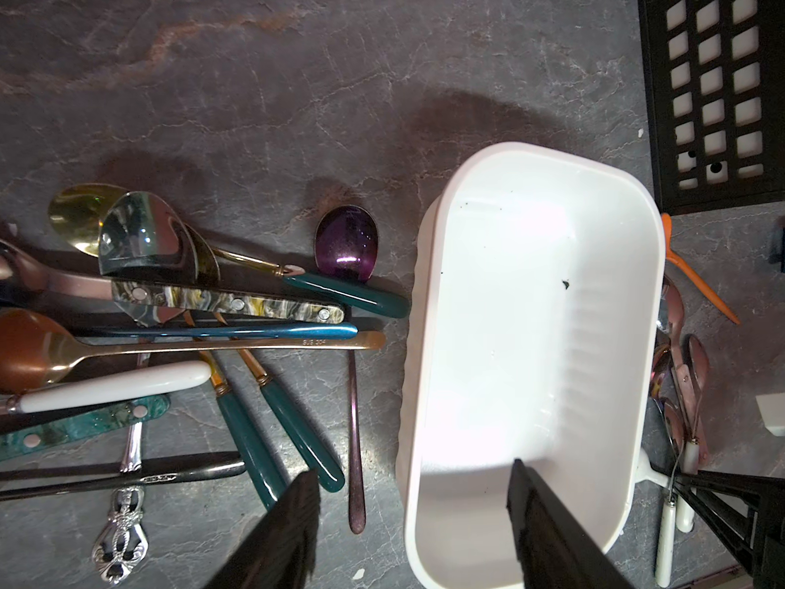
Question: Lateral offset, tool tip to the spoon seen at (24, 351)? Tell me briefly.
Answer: Close to 0.187 m to the left.

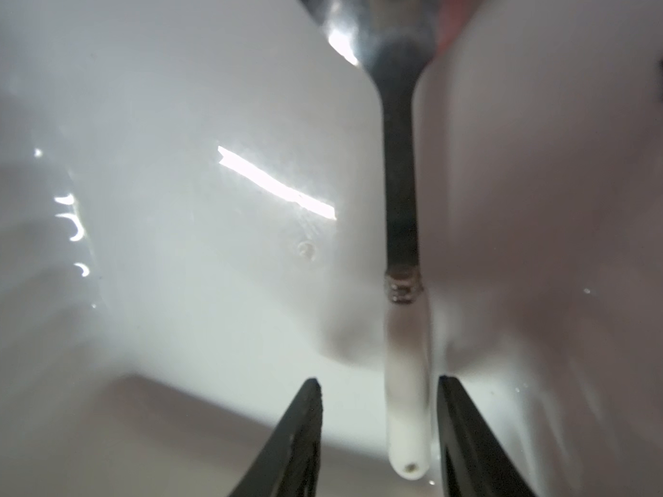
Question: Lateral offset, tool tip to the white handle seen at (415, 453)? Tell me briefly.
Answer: Close to 0.010 m to the right.

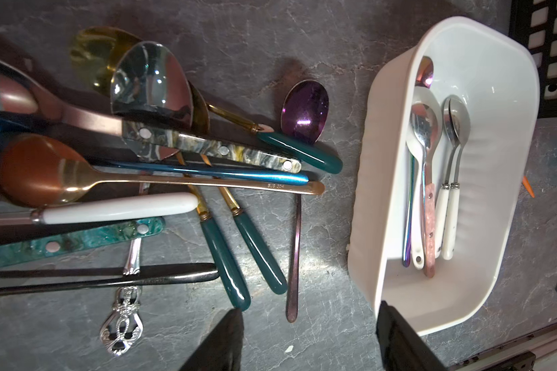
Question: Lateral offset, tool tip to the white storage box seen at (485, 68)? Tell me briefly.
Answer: Close to 0.170 m to the right.

